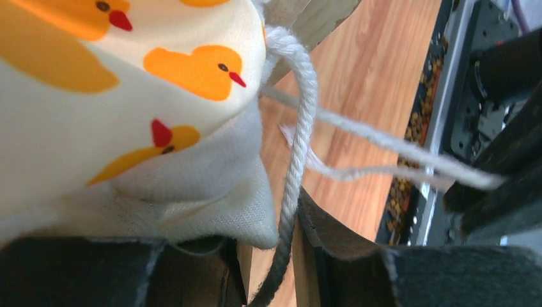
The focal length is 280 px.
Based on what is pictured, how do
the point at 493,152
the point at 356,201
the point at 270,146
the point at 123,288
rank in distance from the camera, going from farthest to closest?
the point at 356,201 > the point at 270,146 > the point at 493,152 > the point at 123,288

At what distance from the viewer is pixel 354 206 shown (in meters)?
0.225

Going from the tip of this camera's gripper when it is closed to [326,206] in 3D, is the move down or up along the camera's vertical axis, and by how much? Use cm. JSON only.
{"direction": "down", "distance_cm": 2.2}

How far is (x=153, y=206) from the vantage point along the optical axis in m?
0.067

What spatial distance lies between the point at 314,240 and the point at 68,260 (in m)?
0.057

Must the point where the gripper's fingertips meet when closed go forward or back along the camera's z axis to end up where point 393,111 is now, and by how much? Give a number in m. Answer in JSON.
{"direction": "forward", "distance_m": 0.103}

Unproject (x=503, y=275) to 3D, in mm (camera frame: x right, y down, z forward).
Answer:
(27, 14, 32)

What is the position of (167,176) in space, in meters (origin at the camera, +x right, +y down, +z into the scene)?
(-0.025, 0.005, 0.063)

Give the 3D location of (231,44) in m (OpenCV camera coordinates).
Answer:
(-0.011, -0.027, 0.066)

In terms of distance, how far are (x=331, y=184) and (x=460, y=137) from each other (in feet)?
0.510

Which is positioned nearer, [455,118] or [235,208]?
[235,208]

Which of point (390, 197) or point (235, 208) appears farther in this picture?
point (390, 197)

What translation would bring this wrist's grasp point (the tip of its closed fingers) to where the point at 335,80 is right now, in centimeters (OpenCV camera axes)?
(5.1, -8.1, 8.3)

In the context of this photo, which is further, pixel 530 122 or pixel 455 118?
pixel 455 118

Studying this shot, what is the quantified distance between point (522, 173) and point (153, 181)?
0.098 meters

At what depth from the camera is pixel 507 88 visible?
0.882ft

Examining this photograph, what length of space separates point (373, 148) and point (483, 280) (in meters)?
0.217

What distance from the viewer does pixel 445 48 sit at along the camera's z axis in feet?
1.043

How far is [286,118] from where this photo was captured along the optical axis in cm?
21.1

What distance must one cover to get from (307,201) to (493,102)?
0.951 feet

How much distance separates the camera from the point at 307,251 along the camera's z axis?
0.075 m

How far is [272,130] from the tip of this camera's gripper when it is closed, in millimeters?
67

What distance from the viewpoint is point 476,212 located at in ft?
0.279

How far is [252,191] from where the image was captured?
7.6 centimetres

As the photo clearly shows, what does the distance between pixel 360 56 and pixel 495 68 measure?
5.63 inches

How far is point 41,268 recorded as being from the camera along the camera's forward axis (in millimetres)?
32

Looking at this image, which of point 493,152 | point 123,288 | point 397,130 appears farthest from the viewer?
point 397,130
